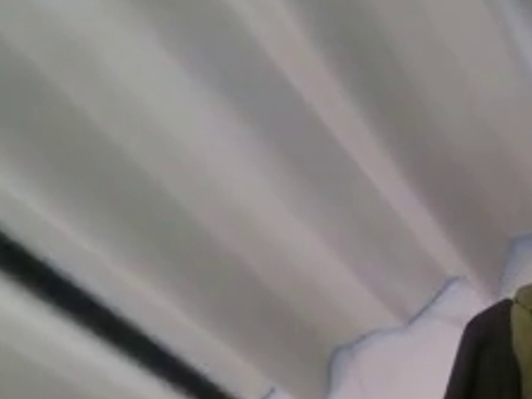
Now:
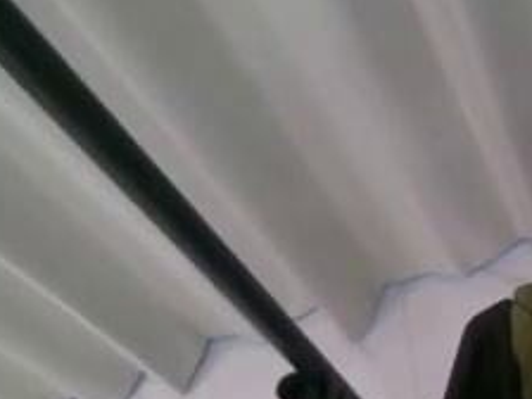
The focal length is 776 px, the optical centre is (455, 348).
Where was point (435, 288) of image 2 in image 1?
[382, 343]
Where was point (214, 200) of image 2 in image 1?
[149, 305]
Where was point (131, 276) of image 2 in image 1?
[88, 397]
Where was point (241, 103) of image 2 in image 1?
[153, 209]
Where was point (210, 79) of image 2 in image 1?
[118, 193]
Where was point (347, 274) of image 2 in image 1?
[294, 349]
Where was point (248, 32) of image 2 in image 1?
[144, 143]
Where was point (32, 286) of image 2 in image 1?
out of view
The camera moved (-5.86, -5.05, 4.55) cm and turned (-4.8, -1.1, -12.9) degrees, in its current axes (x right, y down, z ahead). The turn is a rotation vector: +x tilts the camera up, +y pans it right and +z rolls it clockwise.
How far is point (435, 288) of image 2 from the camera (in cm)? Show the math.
Match in image 1: (382, 343)
Lens distortion: small
Without the rotation = (382, 343) rotated by (4.8, 1.1, 12.9) degrees = (407, 264)
Shift in x = 407 - 435 = -28 px
Pixels from centre = 407 - 455 = -48 px
Depth = (focal length × move right - pixels from centre × move ahead) / shift = (776 × (-5.86) - (-48) × 4.55) / (-28) = (-4547.36 - (-218.4)) / (-28) = -4328.96 / (-28) = 154.6 cm
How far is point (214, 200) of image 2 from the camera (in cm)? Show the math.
Match in image 1: (149, 305)
Lens distortion: small
Without the rotation = (149, 305) rotated by (4.8, 1.1, 12.9) degrees = (187, 174)
Shift in x = 187 - 214 = -27 px
Pixels from centre = 187 - 455 = -268 px
Depth = (focal length × move right - pixels from centre × move ahead) / shift = (776 × (-5.86) - (-268) × 4.55) / (-27) = (-4547.36 - (-1219.4)) / (-27) = -3327.96 / (-27) = 123.3 cm
